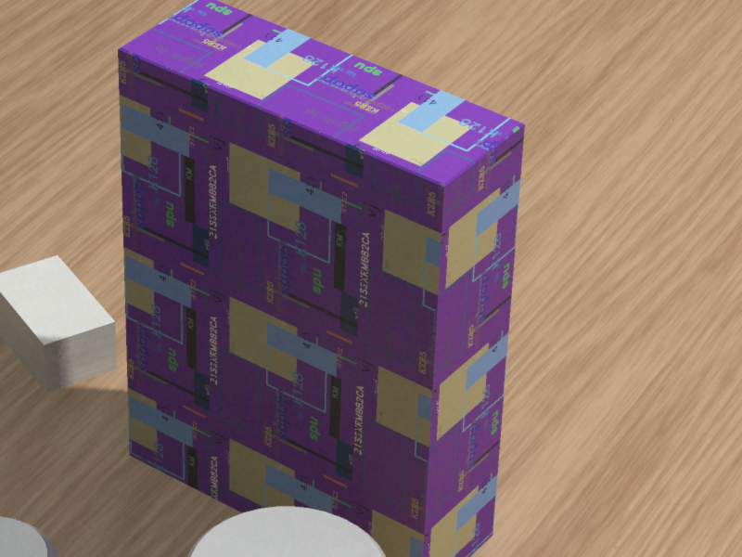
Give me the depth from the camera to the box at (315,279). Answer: 1.091 m
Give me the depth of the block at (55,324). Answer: 1.259 m
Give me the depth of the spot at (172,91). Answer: 1.089 m
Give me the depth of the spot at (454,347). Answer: 1.083 m
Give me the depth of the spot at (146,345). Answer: 1.180 m
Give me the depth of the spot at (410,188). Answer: 1.033 m
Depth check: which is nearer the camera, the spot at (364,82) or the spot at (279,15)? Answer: the spot at (364,82)
